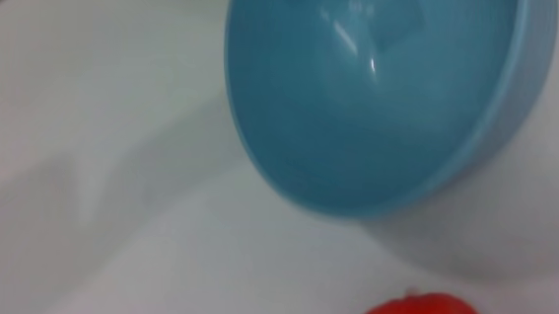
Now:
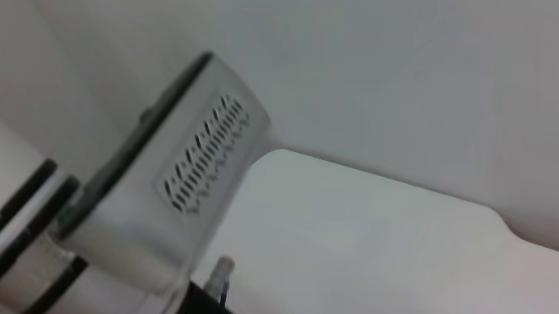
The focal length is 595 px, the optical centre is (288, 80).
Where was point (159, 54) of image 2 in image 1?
out of view
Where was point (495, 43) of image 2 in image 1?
out of view
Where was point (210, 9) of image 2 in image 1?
out of view
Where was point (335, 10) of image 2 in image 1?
out of view
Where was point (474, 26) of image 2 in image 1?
out of view
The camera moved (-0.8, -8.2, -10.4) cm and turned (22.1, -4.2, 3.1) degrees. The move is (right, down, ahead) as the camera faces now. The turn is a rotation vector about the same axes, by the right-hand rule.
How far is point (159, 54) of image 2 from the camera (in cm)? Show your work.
Match in image 1: out of view, so can't triangulate
Depth ~ 80.8 cm
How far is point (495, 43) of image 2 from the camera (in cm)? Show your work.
Match in image 1: out of view, so can't triangulate
Depth ~ 43.2 cm
